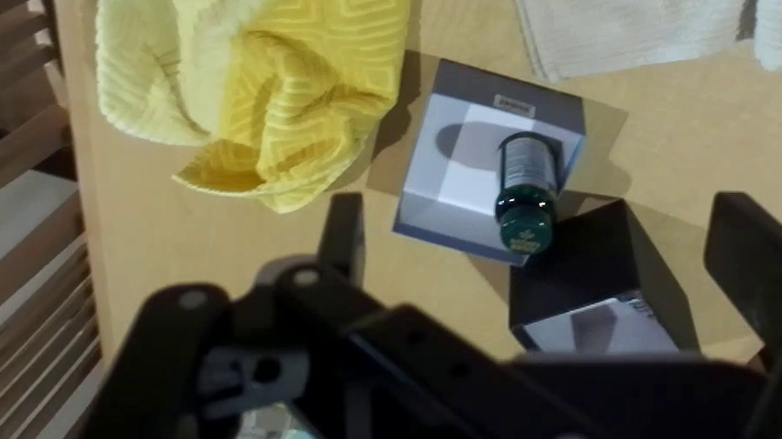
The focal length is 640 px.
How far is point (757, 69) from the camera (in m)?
0.491
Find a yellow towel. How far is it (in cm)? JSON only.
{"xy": [260, 18], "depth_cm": 49.9}
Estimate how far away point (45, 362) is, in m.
0.967
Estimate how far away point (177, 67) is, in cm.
55.1
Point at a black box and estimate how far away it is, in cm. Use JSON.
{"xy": [595, 276], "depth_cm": 53.6}
